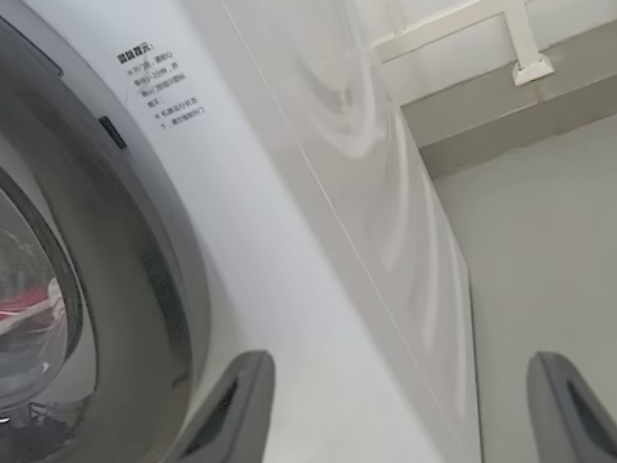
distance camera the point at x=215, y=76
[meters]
0.367

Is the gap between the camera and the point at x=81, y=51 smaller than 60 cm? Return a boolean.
true

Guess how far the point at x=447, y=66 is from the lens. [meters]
1.314

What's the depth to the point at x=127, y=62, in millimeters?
369

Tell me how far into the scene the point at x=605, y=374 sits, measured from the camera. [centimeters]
65.5

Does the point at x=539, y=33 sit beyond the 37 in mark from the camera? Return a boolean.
true

